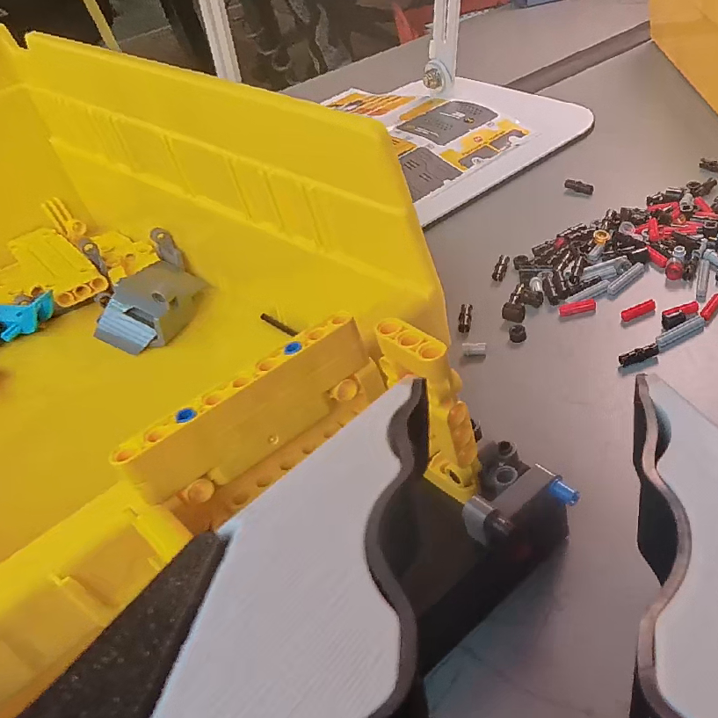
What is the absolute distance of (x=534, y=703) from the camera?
0.17 metres

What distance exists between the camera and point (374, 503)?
9.9 centimetres

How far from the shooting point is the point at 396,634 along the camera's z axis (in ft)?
0.25

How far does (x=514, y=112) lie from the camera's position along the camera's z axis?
0.47 m
